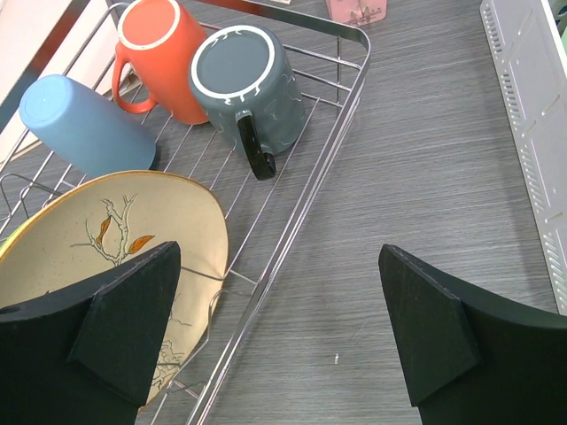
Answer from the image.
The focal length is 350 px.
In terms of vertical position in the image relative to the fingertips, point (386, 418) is further down.
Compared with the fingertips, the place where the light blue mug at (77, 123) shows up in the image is higher.
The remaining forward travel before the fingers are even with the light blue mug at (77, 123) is 15.5cm.
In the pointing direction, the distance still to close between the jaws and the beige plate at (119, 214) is 5.0cm.
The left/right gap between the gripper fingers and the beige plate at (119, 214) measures 9.8cm to the left.
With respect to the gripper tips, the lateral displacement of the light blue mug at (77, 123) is 16.9cm to the left.
